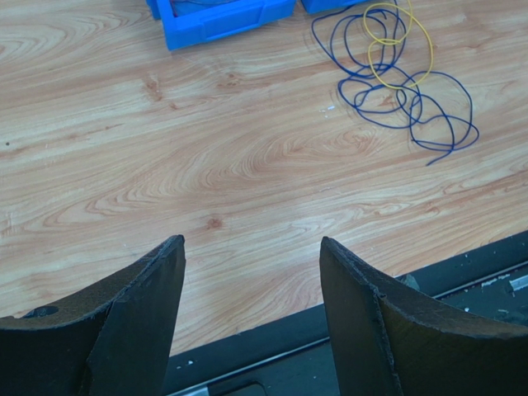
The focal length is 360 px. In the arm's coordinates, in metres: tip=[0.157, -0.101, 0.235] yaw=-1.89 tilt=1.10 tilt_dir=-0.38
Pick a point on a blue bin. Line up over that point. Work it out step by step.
Blue bin: at (206, 22)
Going straight down, the gripper lands at: (227, 266)
Gap right in the image ≈ -0.030 m
Gap up in the image ≈ 0.251 m
Image right, in the arm's axes = (cos(yaw), sin(yaw)) = (cos(-1.89), sin(-1.89)) = (-0.314, -0.949)
Image up, in the arm's axes = (-sin(yaw), cos(yaw)) = (0.949, -0.314)
Move = gap right * image right + gap up * image up = -0.030 * (-0.314, -0.949) + 0.251 * (0.949, -0.314) = (0.248, -0.050) m
Goal = tip + move = (0.157, -0.101) + (0.248, -0.050) = (0.405, -0.151) m
Length of the move = sqrt(0.248^2 + (-0.050)^2) = 0.253 m
Lined up already (within 0.02 m)? 0.253 >= 0.02, so no
